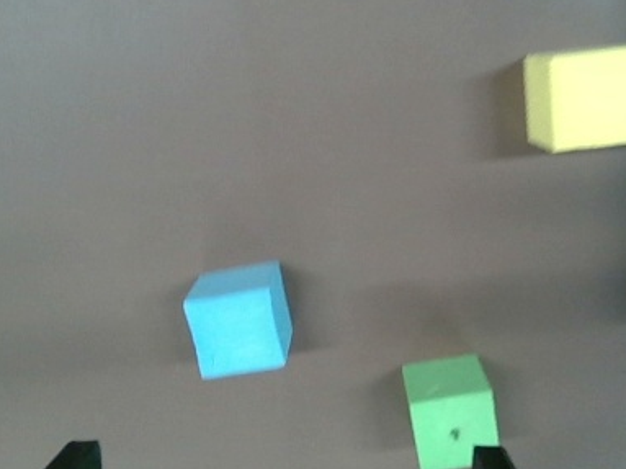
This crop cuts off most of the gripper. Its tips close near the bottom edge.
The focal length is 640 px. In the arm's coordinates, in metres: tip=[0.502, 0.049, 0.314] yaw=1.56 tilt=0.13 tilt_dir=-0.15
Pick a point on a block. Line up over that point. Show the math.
Block: at (589, 97)
Where the gripper would land: (323, 205)
Error right in the image ≈ 0.168 m
Error up in the image ≈ 0.082 m
Image right, in the arm's axes = (cos(yaw), sin(yaw)) = (cos(1.56), sin(1.56)) = (0.011, 1.000)
Image up, in the arm's axes = (-sin(yaw), cos(yaw)) = (-1.000, 0.011)
Move = error right · image right + error up · image up = 0.168 · (0.011, 1.000) + 0.082 · (-1.000, 0.011) = (-0.080, 0.169) m
Goal = tip + move = (0.502, 0.049) + (-0.080, 0.169) = (0.422, 0.218) m
Distance to move = √((-0.080)² + 0.169²) = 0.187 m
Lined up before moving (within 0.02 m)? 0.187 ≥ 0.02, so no
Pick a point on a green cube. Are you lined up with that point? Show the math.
Green cube: at (448, 389)
Where the gripper would land: (323, 205)
Error right in the image ≈ 0.091 m
Error up in the image ≈ -0.131 m
Image right, in the arm's axes = (cos(yaw), sin(yaw)) = (cos(1.56), sin(1.56)) = (0.011, 1.000)
Image up, in the arm's axes = (-sin(yaw), cos(yaw)) = (-1.000, 0.011)
Move = error right · image right + error up · image up = 0.091 · (0.011, 1.000) + (-0.131) · (-1.000, 0.011) = (0.132, 0.090) m
Goal = tip + move = (0.502, 0.049) + (0.132, 0.090) = (0.634, 0.139) m
Distance to move = √(0.132² + 0.090²) = 0.160 m
Lined up (within 0.02 m)? 0.160 ≥ 0.02, so no
